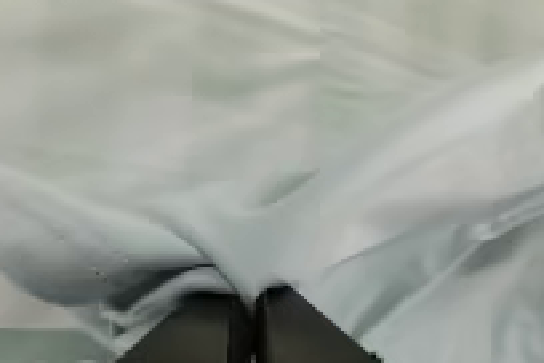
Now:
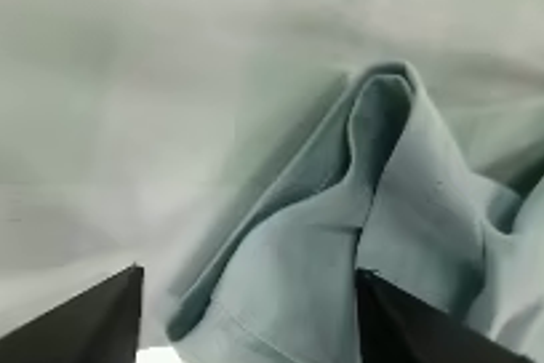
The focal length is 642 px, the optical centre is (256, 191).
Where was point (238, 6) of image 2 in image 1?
out of view
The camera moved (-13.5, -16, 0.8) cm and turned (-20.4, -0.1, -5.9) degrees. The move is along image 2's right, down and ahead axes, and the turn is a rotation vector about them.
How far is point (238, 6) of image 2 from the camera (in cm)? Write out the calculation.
Match in image 1: out of view, so can't triangulate
Depth by eye ≈ 17.7 cm
